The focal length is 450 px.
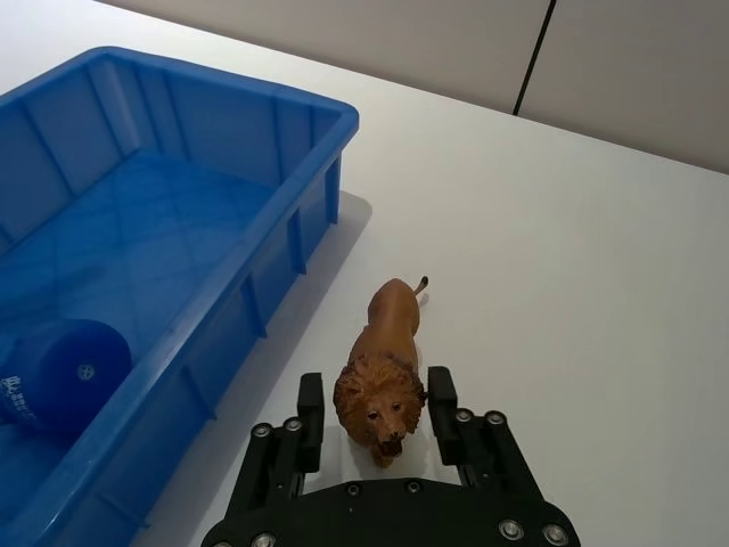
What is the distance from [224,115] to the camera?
0.278 m

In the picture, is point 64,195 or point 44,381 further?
point 64,195

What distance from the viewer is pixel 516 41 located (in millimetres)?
367

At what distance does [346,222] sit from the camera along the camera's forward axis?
0.966ft

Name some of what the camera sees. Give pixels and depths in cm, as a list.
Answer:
- blue box (229, 92): 26.5 cm
- blue cylinder (57, 369): 16.0 cm
- brown lion doll (382, 365): 14.7 cm
- white table (592, 252): 29.2 cm

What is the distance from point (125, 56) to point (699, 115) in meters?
0.414

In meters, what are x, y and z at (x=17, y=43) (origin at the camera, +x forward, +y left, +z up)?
(0.422, 0.326, 0.218)

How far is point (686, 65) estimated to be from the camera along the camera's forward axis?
329 millimetres

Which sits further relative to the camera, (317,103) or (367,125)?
(367,125)

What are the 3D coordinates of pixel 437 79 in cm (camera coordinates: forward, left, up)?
(41.4, -7.0, 18.0)

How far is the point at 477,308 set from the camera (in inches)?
10.07

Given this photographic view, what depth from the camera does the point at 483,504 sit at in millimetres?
106

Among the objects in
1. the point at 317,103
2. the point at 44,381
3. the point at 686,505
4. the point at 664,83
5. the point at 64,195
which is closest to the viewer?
the point at 44,381

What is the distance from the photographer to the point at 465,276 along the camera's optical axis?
271 millimetres

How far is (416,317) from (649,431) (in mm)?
126

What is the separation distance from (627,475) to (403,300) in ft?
0.415

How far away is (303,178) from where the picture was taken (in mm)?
214

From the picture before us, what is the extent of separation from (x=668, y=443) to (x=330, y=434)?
0.158 m
